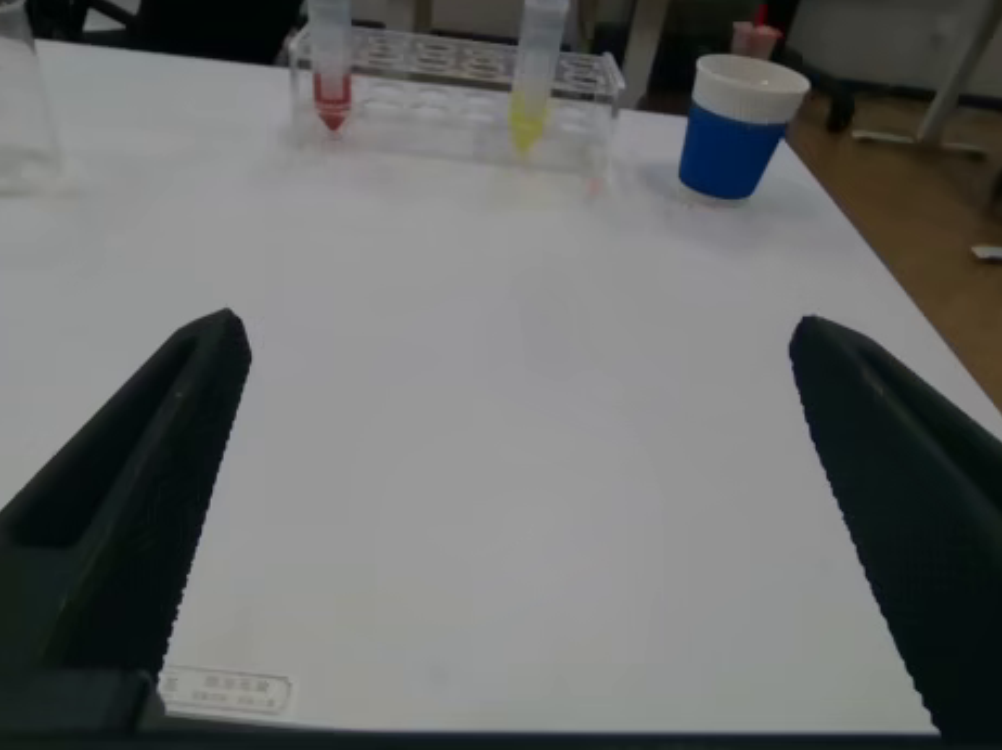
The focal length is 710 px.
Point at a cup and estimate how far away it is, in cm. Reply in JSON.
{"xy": [749, 89], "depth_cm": 46.6}
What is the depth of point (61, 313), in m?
0.357
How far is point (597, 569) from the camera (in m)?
0.269
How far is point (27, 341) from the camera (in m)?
0.338
